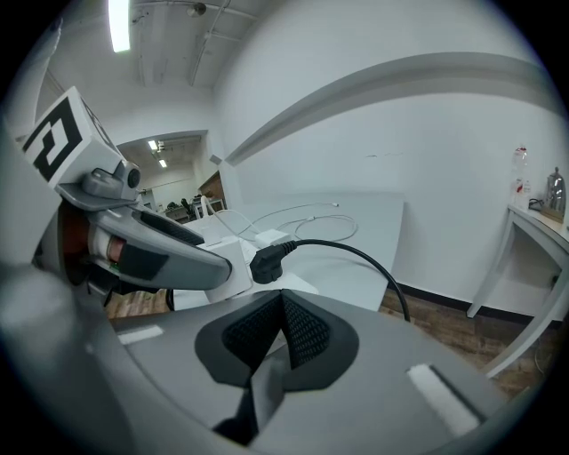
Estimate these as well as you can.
how far away is the black plug at column 266, row 262 from the camera in this shot
Answer in inches. Answer: Roughly 5.4 inches.
how far away is the spot at column 317, row 253 from the camera in this shot
Answer in inches. Answer: Roughly 9.1 inches.
how far away is the spot at column 400, row 273 from the camera in this shot
Answer in inches. Answer: Roughly 30.2 inches.
